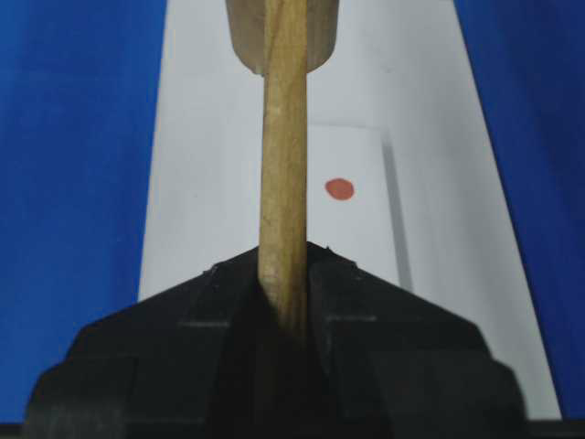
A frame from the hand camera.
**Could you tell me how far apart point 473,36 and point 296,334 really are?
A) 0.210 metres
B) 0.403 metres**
B

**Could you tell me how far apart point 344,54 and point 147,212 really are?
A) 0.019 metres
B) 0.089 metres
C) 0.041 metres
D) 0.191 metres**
D

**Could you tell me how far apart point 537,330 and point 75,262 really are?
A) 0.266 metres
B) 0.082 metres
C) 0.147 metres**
A

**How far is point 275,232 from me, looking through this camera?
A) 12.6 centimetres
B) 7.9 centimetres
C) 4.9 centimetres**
A

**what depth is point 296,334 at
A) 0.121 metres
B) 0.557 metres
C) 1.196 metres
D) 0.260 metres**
A

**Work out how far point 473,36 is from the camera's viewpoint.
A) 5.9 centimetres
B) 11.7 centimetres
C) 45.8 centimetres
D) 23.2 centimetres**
C

